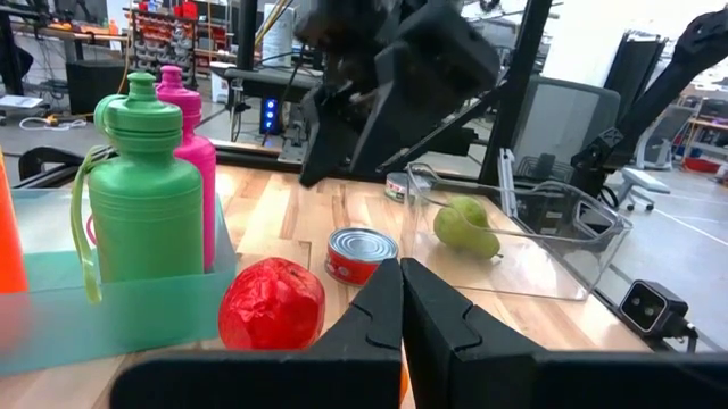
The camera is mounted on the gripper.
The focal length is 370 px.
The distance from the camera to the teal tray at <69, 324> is 0.248 m.
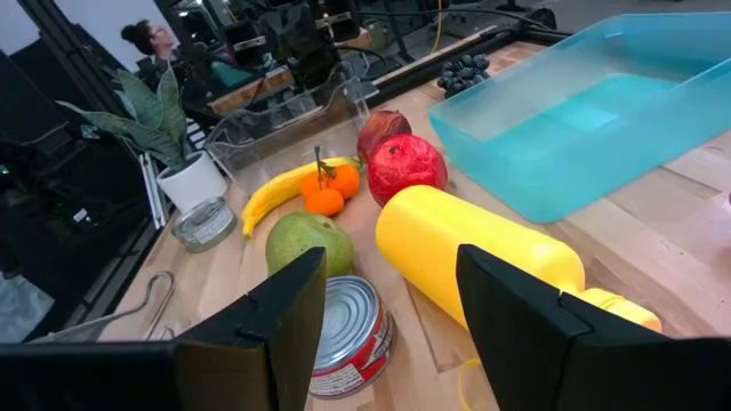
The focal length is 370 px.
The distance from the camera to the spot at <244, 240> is 0.488 m.
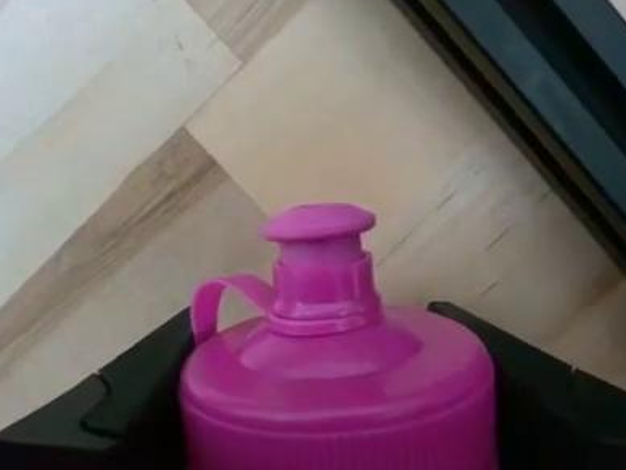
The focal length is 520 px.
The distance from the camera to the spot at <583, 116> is 0.092 m.
